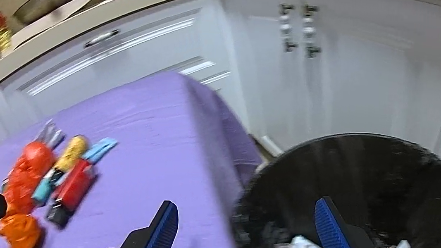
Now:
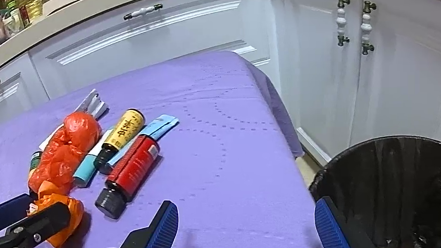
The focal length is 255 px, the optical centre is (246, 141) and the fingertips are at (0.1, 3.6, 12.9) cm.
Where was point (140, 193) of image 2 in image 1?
[82, 206]
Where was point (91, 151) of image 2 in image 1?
[47, 175]
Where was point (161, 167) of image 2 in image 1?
[100, 183]
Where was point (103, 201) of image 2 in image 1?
[51, 216]
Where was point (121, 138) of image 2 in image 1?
[68, 161]
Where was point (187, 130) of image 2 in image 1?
[122, 150]
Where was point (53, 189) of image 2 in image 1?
[15, 210]
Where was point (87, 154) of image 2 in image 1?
[43, 177]
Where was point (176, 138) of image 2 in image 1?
[113, 158]
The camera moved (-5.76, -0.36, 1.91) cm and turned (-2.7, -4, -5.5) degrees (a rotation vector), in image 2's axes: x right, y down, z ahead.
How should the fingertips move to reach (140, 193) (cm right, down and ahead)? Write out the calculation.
Same point in image 1: (82, 206)
Lens distortion: too large to triangulate
Depth ≈ 18.0 cm
Right of the camera ≈ -8.1 cm
Down from the camera ≈ 3.9 cm
From the fingertips = (right, down, depth) - fingertips = (-8.1, 3.9, 18.0) - (0.1, 3.6, 12.9) = (-8.2, 0.3, 5.1) cm
Between the fingers? no
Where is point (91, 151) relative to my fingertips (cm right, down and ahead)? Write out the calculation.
Same point in image 1: (47, 175)
Lens distortion: too large to triangulate
Depth ≈ 21.5 cm
Right of the camera ≈ -15.1 cm
Down from the camera ≈ 0.9 cm
From the fingertips = (right, down, depth) - fingertips = (-15.1, 0.9, 21.5) - (0.1, 3.6, 12.9) = (-15.2, -2.7, 8.6) cm
Between the fingers? no
